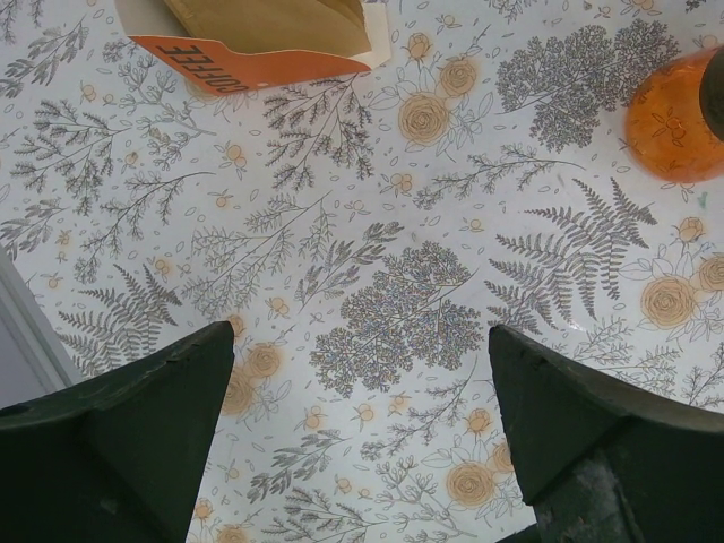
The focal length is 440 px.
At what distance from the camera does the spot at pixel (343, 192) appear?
From where the picture was taken, the spot at pixel (343, 192) is about 359 millimetres away.

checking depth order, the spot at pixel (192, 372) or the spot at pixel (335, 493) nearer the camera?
Looking at the spot at pixel (192, 372) and the spot at pixel (335, 493), what sits nearer the lens is the spot at pixel (192, 372).

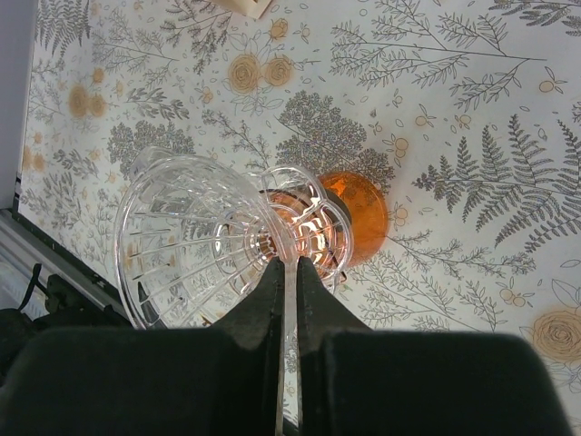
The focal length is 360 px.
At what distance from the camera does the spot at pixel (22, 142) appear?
From where the picture was taken, the spot at pixel (22, 142) is about 577 millimetres away.

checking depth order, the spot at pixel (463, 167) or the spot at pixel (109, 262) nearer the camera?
Looking at the spot at pixel (463, 167) and the spot at pixel (109, 262), what sits nearer the lens is the spot at pixel (463, 167).

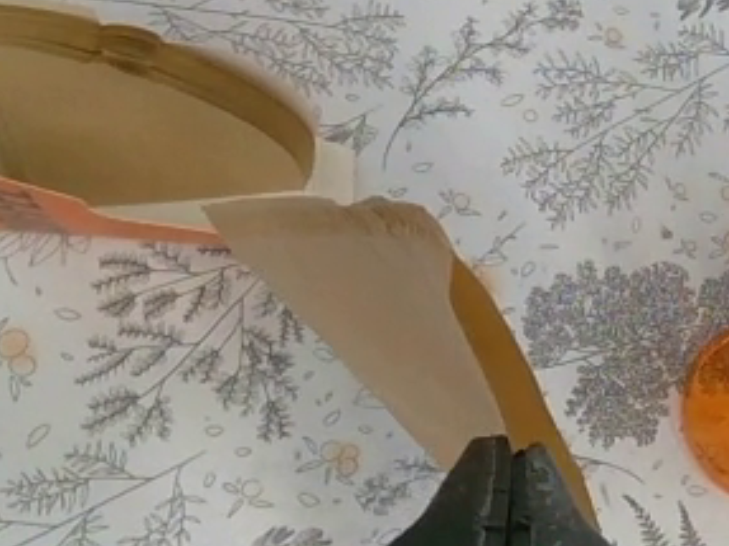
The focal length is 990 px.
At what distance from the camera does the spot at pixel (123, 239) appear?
From where the picture was taken, the spot at pixel (123, 239) is about 438 millimetres away.

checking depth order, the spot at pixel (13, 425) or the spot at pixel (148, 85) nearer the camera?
Looking at the spot at pixel (13, 425) and the spot at pixel (148, 85), what sits nearer the lens is the spot at pixel (148, 85).

